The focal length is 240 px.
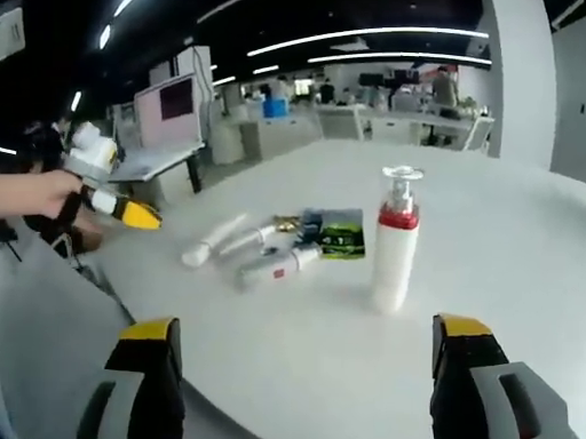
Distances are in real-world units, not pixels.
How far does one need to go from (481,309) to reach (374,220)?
268mm

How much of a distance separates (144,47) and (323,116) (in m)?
1.78

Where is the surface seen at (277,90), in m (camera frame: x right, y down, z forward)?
(-0.336, -2.580, 4.381)

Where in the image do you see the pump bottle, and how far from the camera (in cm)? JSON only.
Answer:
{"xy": [394, 239], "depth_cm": 20.7}

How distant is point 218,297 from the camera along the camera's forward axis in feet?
1.03

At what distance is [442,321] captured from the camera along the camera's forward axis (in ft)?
0.29

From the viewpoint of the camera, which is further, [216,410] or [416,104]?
[416,104]

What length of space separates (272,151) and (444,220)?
288.7 cm

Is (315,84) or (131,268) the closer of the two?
(131,268)

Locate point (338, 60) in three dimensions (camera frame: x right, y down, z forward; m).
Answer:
(0.942, -3.471, 4.380)

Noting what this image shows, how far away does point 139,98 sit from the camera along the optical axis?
2.327 feet

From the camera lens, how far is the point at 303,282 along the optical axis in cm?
32.6

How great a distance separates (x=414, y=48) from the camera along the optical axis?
363.1 cm

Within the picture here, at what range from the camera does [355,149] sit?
996 mm

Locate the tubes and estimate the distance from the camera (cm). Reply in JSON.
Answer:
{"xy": [279, 268], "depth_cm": 32.9}

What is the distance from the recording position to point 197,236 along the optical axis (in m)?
0.48

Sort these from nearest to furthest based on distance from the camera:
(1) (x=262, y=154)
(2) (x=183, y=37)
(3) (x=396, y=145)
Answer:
1. (2) (x=183, y=37)
2. (3) (x=396, y=145)
3. (1) (x=262, y=154)

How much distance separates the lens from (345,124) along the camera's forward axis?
1.97 m

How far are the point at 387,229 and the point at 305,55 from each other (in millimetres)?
5544
